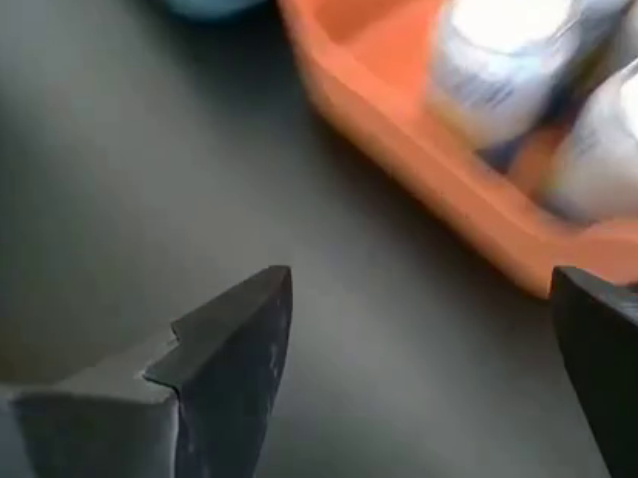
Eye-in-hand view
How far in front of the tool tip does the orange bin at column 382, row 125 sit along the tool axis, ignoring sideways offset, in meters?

0.175 m

